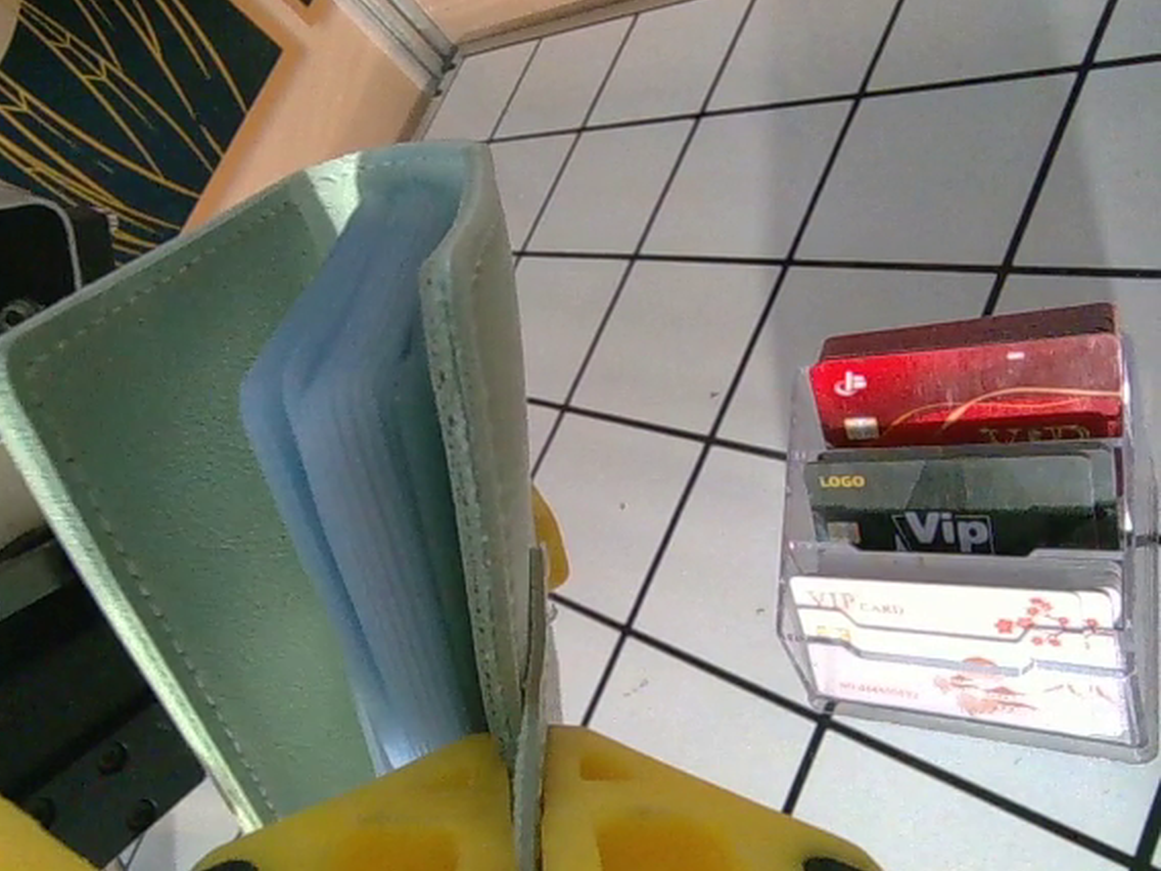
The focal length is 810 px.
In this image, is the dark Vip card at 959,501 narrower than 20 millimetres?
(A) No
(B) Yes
A
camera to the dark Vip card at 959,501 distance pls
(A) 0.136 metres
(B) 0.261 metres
B
